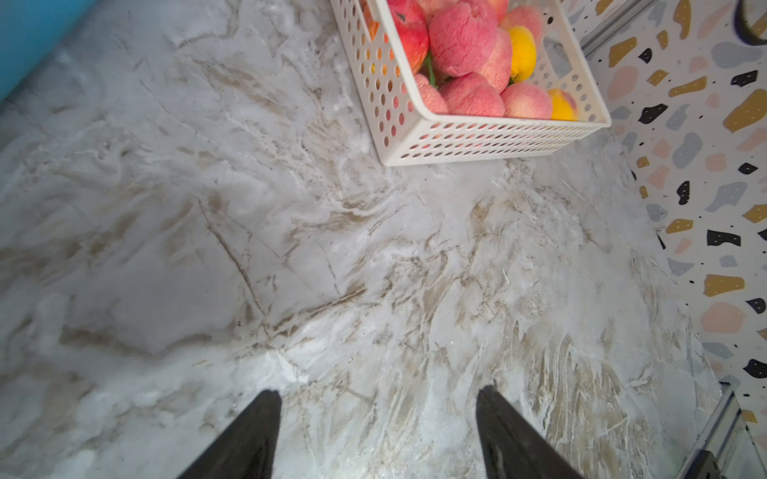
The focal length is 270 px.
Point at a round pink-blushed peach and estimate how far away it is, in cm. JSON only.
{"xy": [461, 27], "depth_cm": 23.2}
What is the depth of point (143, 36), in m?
0.198
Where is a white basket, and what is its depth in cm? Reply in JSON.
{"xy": [416, 137], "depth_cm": 22.3}
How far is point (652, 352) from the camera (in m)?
0.424
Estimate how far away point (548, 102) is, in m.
0.311
